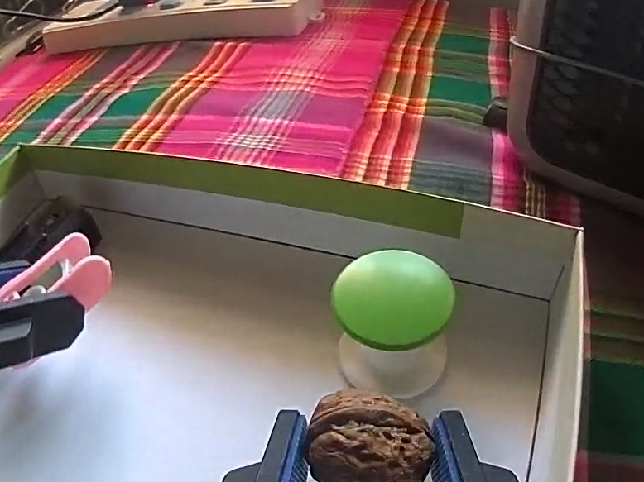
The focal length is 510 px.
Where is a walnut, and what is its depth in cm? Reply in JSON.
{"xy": [369, 446], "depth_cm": 10.6}
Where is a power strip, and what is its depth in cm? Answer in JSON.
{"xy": [277, 7], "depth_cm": 31.5}
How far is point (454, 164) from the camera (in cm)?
22.4
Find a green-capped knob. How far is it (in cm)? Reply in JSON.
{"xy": [392, 301], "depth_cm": 13.3}
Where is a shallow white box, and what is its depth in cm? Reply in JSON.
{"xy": [98, 443], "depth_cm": 13.9}
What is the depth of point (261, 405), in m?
0.148
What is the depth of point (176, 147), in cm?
23.8
